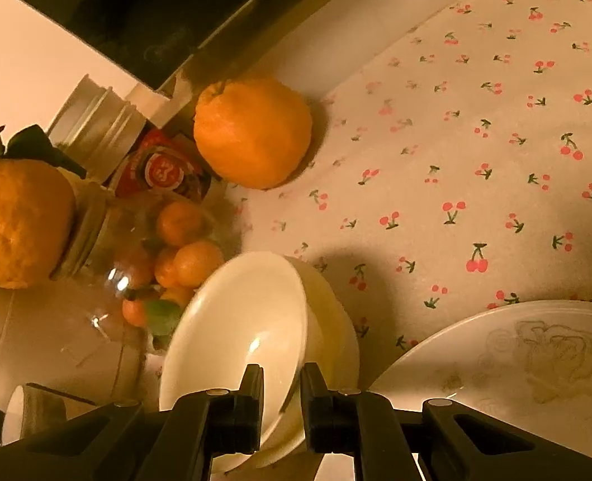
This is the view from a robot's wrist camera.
**Where along the depth axis is point [150, 233], counting from the camera? Answer in inches. Use a full sentence.**
Point [150, 233] lies at roughly 12.1 inches from the camera.

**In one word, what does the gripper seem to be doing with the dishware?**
Grasping

**I want to know how far point [352, 154] is from the camera. Answer in inches. Use a full sentence.**
The z-distance from the camera to point [352, 154] is 12.1 inches.

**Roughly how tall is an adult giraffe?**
An adult giraffe is usually around 4.5 to 5.5 metres tall.

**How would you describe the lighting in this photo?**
The lighting is dim and has a warm, yellowish tint.

**How much distance separates the camera from point [92, 187]? Answer in inches. Use a full sentence.**
From the lens, point [92, 187] is about 11.0 inches away.

**Is it the plate at [558, 380] or point [123, 138] that's farther from the camera? Use a full sentence.**
Of the plate at [558, 380] and point [123, 138], the camera is farther from point [123, 138].

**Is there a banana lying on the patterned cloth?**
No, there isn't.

